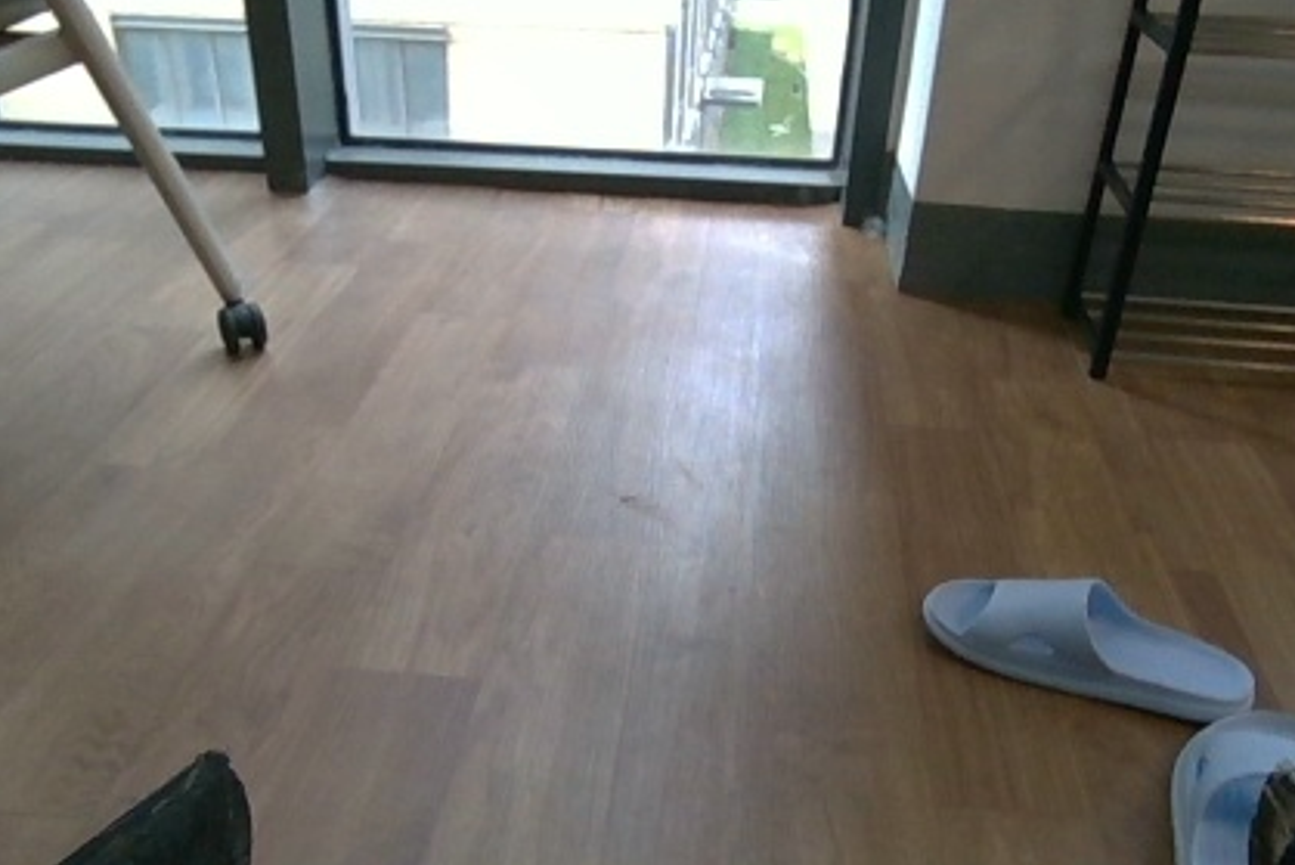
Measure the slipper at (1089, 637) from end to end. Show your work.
True span ~ 22.7 cm
Endpoints: (928, 600), (1254, 676)
Span in pixels = sqrt((1254 - 928)**2 + (676 - 600)**2) = 335 px
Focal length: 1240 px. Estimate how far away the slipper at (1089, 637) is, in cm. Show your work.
Distance from the camera = focal length * true span / span in pixels = 1240 * 22.7 / 335 = 84.0 cm
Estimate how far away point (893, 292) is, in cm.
146.1
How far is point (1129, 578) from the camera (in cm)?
97.7
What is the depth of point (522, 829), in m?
0.750
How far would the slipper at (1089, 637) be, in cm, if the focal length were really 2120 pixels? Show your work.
Distance from the camera = focal length * true span / span in pixels = 2120 * 22.7 / 335 = 143.7 cm
